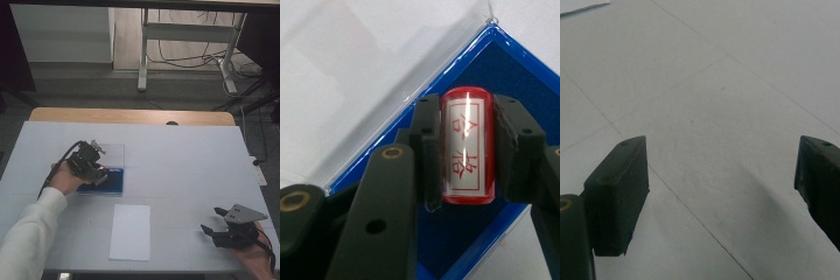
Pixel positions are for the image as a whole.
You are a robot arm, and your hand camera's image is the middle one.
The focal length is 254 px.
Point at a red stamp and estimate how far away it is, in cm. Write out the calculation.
Pixel: (467, 153)
Edges: (467, 86), (468, 203)
Size in the image = sqrt((468 - 467)^2 + (203 - 86)^2) = 117 px
Physical size: about 4.8 cm
Depth = focal length * physical size / size in the image = 254 * 4.8 / 117 = 10.4 cm
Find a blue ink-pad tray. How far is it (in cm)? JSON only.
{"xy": [545, 92], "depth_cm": 14.0}
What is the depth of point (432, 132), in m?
0.09
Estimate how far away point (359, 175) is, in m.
0.13
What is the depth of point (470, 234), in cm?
12.9
